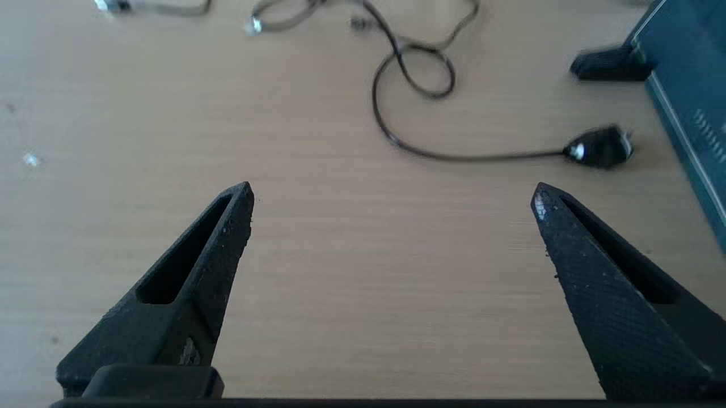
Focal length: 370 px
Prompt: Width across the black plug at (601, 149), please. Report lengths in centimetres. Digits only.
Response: 3.0

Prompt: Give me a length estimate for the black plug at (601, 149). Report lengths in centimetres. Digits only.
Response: 4.3

